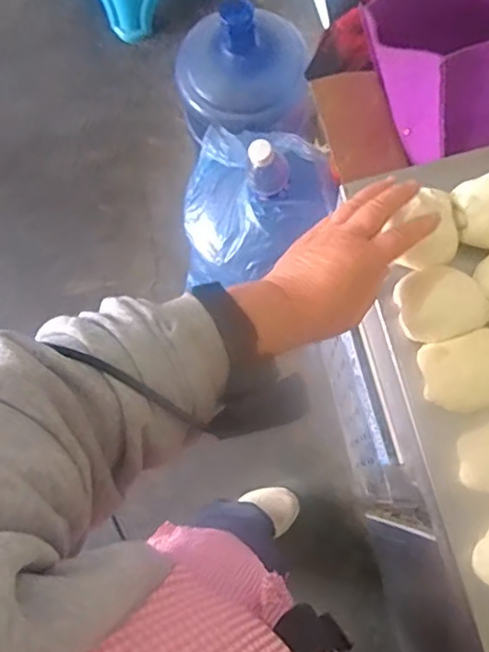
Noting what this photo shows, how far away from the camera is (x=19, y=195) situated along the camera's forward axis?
1515mm

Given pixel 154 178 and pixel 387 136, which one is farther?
pixel 154 178

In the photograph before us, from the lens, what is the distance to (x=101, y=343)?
1.223 feet

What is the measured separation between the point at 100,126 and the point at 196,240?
65.6 centimetres

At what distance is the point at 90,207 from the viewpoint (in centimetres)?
149.4

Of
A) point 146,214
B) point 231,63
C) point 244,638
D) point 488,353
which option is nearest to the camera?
point 244,638

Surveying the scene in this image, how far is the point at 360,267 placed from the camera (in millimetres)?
460

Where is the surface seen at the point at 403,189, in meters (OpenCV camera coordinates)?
(0.121, -0.103, 0.484)

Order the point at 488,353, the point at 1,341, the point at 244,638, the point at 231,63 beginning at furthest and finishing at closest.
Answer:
the point at 231,63 > the point at 488,353 > the point at 1,341 > the point at 244,638

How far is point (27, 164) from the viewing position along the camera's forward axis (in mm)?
1534

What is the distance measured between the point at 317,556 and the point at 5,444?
1067 millimetres

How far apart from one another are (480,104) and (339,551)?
0.88m

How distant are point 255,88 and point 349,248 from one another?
78.8cm

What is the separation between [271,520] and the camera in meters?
1.24

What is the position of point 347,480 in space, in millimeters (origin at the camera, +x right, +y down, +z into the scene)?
(205, 307, 1231)

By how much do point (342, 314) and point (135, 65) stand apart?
51.98 inches

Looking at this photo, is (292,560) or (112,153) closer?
(292,560)

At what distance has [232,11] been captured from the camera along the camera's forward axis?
1.07 meters

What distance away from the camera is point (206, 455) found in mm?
1320

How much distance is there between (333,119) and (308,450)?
2.520 feet

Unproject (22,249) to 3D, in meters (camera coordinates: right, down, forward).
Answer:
(-0.503, -0.171, 1.475)

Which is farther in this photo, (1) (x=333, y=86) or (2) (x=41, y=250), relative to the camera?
(2) (x=41, y=250)

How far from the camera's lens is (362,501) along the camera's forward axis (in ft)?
3.99
